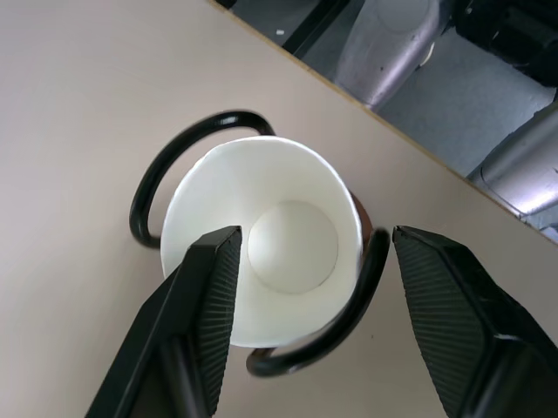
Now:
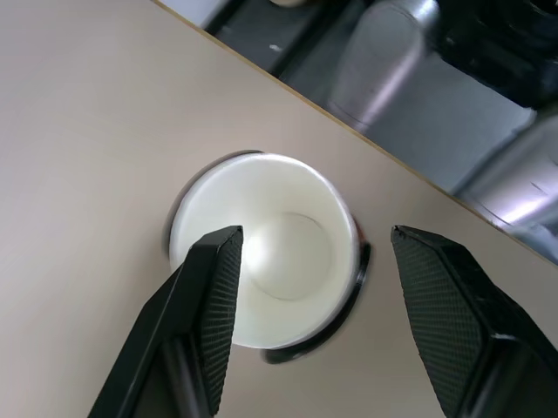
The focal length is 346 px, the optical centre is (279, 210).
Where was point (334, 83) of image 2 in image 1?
[341, 59]
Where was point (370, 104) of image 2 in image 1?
[380, 84]
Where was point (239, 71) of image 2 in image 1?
[239, 38]
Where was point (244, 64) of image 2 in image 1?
[245, 29]
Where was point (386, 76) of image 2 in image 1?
[398, 52]
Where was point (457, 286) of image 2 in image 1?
on the gripper
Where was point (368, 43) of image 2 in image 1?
[380, 15]
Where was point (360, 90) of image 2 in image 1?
[369, 67]
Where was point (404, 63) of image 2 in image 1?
[418, 37]
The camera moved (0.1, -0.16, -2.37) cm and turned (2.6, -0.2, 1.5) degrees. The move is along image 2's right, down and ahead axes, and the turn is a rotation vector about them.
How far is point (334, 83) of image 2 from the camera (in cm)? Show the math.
Match in image 1: (341, 59)
Lens distortion: small
Without the rotation = (341, 59) rotated by (-2.6, 0.2, -1.5) degrees = (337, 76)
Parallax in y = 76 − 83 = -7 px, too small to triangulate
Depth ≈ 49.6 cm
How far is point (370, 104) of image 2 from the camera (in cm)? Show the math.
Match in image 1: (380, 84)
Lens distortion: small
Without the rotation = (380, 84) rotated by (-2.6, 0.2, -1.5) degrees = (377, 99)
Parallax in x = 377 − 370 = 7 px, too small to triangulate
Depth ≈ 45.7 cm
